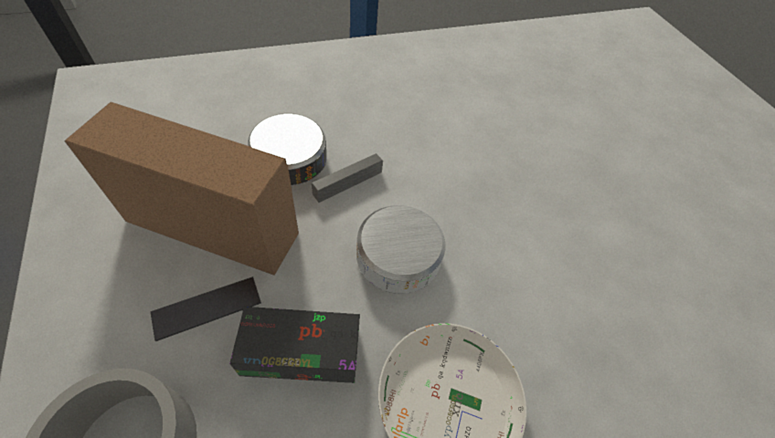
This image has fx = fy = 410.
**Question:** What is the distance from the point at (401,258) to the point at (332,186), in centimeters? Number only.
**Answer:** 12

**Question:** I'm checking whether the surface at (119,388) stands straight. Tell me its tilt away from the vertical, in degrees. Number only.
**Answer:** 0

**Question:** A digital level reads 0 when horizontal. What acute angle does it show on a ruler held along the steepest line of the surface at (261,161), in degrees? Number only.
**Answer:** 0

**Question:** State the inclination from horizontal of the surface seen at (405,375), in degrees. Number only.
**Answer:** 0

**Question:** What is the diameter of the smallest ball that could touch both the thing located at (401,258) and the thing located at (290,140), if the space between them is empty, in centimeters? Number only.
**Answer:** 9

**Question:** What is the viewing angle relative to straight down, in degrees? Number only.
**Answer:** 36

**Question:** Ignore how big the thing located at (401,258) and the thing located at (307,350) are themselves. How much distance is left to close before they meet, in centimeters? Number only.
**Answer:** 4

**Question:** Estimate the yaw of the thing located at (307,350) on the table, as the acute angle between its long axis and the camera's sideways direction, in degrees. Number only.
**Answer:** 2

